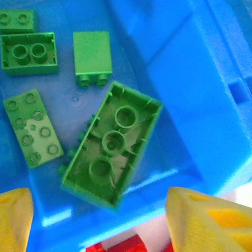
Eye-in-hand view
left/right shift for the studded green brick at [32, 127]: 5.5 cm to the left
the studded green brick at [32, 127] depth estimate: 18.5 cm
